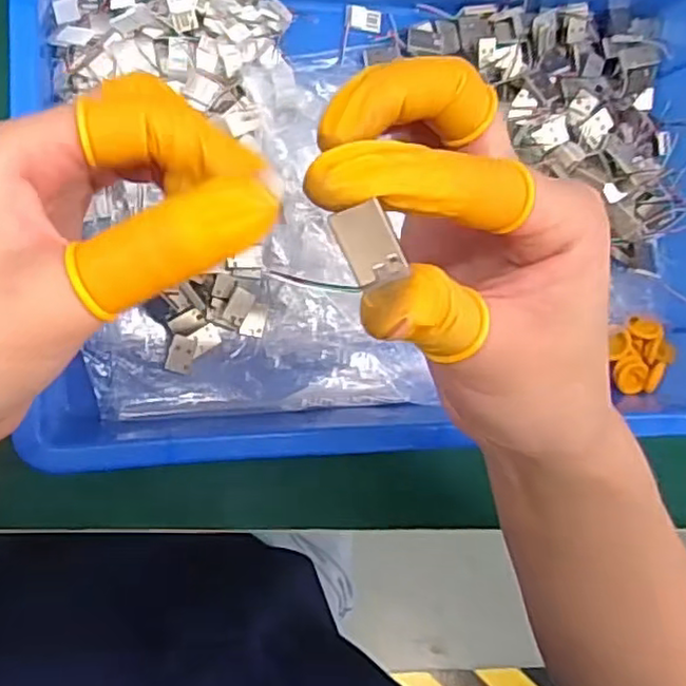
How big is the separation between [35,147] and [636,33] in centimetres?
36.9

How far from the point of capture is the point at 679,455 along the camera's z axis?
0.492 metres

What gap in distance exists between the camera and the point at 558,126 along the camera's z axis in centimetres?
38.3

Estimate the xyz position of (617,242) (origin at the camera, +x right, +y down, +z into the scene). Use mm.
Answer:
(148, -59, 412)

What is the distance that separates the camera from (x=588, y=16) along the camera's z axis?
0.399 meters

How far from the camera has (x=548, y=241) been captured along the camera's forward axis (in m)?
0.191

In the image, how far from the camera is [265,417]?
1.166ft

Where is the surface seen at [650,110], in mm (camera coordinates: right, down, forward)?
(168, -133, 413)

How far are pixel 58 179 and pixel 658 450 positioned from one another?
1.447ft

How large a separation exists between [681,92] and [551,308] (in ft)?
0.925

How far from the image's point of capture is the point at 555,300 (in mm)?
196

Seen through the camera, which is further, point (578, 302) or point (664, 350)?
point (664, 350)

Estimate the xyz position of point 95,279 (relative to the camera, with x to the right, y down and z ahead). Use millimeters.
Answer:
(-55, -14, 145)

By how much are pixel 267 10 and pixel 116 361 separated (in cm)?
19.3

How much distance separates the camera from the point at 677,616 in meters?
0.310

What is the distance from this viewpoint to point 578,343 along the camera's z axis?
0.204 metres

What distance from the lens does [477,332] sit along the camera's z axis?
0.183 m

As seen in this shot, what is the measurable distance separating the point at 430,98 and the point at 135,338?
0.672 ft

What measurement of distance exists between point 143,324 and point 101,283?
19.3 centimetres
